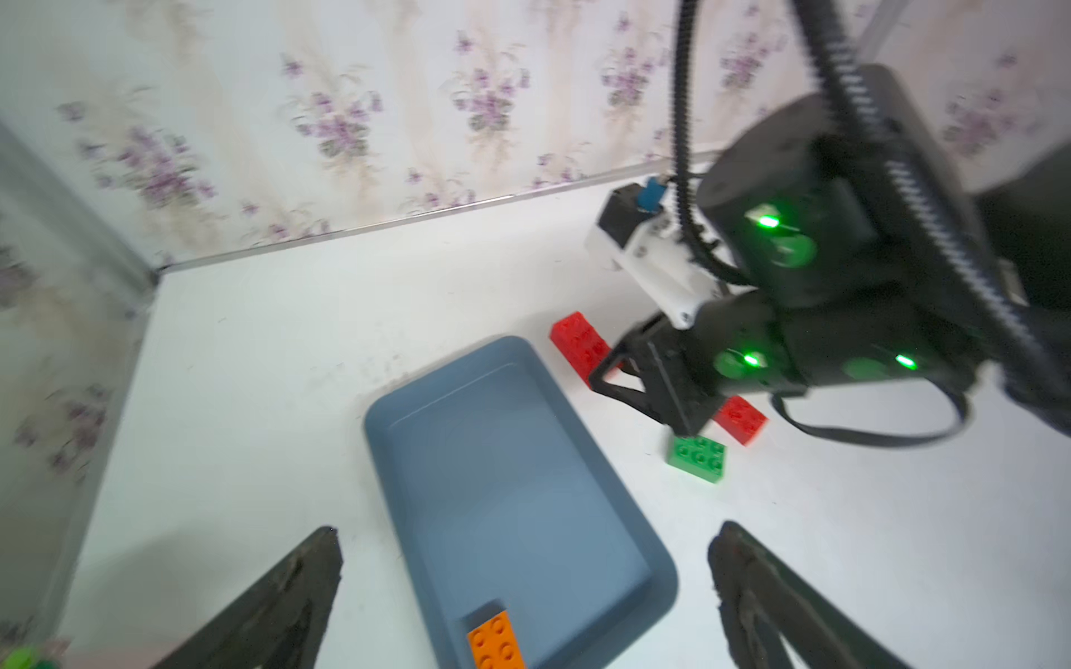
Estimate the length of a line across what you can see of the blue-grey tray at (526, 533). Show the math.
Real size ~ 19.5 cm
Opposite edges: (409, 572), (613, 471)
Size in pixels = sqrt((613 - 409)**2 + (572 - 471)**2) = 228 px
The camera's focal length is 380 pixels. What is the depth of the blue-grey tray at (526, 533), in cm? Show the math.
Distance from the camera = focal length * real size / size in pixels = 380 * 19.5 / 228 = 32.5 cm
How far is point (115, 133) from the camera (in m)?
0.44
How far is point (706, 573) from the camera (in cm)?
32.4
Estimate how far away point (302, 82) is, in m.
0.46
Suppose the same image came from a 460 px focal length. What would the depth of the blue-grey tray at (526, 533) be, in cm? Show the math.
Distance from the camera = focal length * real size / size in pixels = 460 * 19.5 / 228 = 39.3 cm
